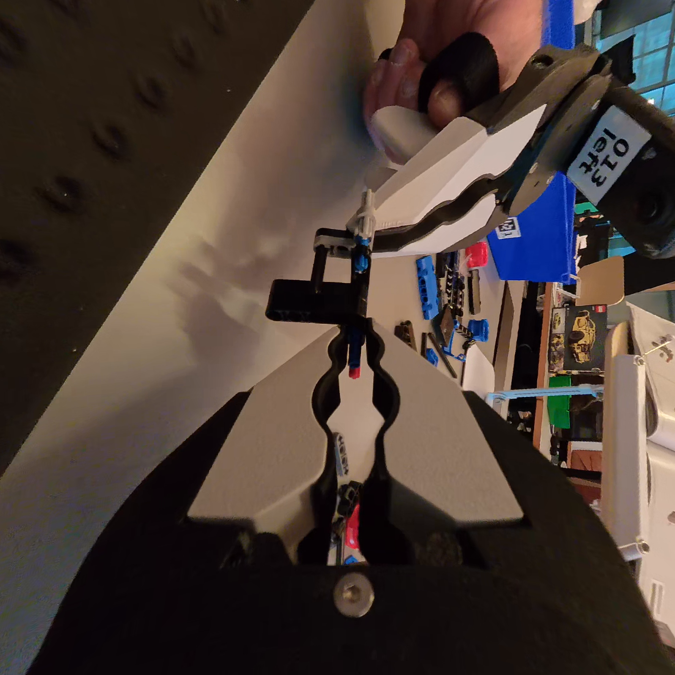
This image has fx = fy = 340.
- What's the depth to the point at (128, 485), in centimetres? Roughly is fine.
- 12 cm
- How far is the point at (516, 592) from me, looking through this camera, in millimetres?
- 46 mm
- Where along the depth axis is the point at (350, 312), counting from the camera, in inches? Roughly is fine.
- 5 in
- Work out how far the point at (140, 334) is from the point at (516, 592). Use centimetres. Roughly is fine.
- 13 cm
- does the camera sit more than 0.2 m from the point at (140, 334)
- no
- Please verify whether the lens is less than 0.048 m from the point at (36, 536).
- no
